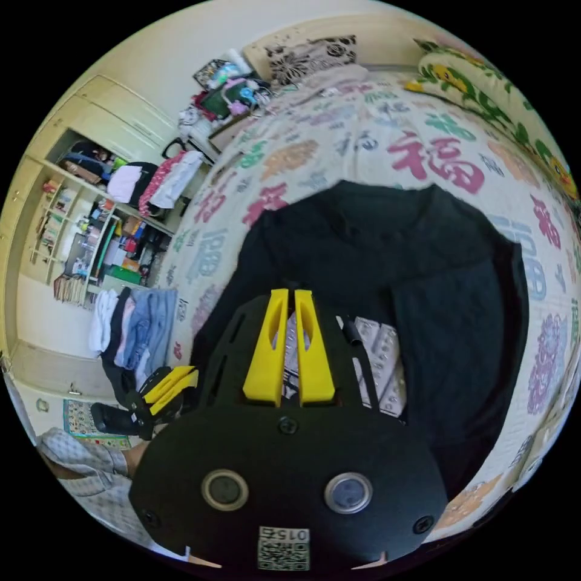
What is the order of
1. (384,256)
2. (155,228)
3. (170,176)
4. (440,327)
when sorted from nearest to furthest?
(440,327)
(384,256)
(170,176)
(155,228)

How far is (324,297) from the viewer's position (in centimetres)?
24.4

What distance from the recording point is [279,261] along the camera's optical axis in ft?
0.985

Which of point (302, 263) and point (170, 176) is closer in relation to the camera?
point (302, 263)

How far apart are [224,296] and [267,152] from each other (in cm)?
53.9

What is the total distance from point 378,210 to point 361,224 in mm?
39

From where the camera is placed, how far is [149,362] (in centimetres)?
42.2

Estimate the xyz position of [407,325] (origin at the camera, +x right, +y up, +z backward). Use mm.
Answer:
(143, -37, -178)

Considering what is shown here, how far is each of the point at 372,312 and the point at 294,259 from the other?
153 millimetres

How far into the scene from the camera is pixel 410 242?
19.8 cm

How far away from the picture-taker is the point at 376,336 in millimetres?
196

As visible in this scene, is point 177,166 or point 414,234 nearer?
point 414,234

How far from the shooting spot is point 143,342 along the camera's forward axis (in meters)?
0.425

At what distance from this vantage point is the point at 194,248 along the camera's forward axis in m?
0.525

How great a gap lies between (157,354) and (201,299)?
0.898ft

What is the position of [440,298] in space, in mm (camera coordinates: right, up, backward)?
(187, -4, -164)

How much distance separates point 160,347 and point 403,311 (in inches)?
25.41

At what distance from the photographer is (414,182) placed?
0.716 feet

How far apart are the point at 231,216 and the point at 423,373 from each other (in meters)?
0.562

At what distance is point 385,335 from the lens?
7.48 inches

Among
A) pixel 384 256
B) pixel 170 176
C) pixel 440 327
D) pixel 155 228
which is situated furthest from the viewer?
pixel 155 228

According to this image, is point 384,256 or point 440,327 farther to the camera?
point 384,256

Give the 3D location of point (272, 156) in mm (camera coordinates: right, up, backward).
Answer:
(-63, 469, -463)
